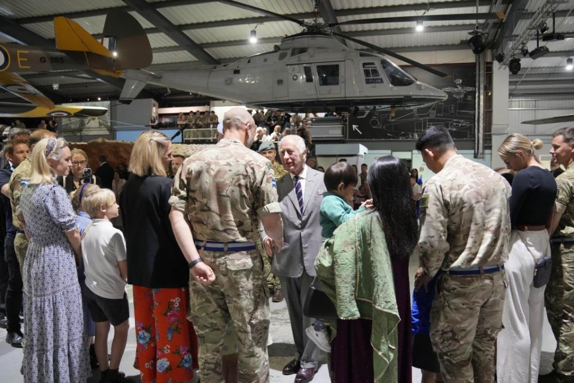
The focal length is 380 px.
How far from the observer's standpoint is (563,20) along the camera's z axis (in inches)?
359

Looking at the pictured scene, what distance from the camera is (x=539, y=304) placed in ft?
7.54

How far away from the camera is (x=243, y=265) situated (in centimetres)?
181

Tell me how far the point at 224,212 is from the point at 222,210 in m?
0.01

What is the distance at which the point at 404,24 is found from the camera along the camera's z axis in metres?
10.8

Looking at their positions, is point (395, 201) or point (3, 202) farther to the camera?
point (3, 202)

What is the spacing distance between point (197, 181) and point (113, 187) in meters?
5.33

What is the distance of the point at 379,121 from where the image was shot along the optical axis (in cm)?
1245

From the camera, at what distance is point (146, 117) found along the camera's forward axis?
14.2m

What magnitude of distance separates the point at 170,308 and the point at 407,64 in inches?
479

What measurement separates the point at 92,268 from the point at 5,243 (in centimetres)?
160

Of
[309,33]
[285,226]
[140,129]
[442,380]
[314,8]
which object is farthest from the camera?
[140,129]

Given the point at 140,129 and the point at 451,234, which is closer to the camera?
the point at 451,234

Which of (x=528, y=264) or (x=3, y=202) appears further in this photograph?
(x=3, y=202)

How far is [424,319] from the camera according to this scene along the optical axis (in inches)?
76.5

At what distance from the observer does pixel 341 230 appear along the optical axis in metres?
1.66

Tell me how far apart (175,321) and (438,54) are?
12.5m

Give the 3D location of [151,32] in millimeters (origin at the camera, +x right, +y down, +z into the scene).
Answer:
(-4035, -4710, 11391)

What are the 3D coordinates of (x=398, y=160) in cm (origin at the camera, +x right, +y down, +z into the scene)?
(48, -13, 164)

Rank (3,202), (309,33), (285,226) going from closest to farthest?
(285,226)
(3,202)
(309,33)

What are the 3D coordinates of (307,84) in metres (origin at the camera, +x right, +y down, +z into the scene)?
(0.39, -2.04, 7.29)

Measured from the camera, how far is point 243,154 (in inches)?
73.6

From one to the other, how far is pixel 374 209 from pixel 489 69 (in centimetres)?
1220
